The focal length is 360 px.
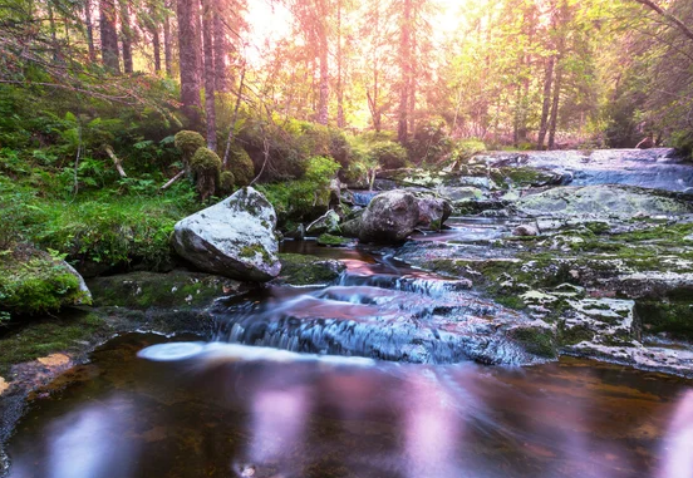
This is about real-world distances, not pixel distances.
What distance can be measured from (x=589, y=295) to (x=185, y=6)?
9482 millimetres

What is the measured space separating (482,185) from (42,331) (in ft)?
48.0

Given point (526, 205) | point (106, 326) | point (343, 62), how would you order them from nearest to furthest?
point (106, 326) → point (526, 205) → point (343, 62)

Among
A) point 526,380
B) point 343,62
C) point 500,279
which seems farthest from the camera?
point 343,62

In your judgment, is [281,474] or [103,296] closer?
[281,474]

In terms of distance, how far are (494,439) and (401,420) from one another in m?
0.72

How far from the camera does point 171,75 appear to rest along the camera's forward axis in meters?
12.1

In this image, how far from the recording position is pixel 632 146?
2224 cm

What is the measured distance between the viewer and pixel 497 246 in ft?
24.1

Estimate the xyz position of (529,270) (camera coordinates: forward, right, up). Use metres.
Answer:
(5.40, 2.74, -0.47)

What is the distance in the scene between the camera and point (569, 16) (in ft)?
56.4

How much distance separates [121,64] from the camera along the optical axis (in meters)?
11.3

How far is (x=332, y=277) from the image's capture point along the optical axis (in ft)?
20.5

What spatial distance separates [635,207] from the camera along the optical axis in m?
10.6

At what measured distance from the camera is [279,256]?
667 centimetres

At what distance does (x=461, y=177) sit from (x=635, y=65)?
22.0ft

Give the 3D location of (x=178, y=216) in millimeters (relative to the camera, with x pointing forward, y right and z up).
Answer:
(6531, -3103, 416)

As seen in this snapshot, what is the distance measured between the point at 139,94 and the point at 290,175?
14.7 feet

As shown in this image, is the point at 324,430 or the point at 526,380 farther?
the point at 526,380

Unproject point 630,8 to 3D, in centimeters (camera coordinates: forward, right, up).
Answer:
(733, 575, 468)

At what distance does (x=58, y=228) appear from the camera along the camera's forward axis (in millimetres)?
4754

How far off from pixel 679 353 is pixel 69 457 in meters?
5.60

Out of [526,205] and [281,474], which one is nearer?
[281,474]
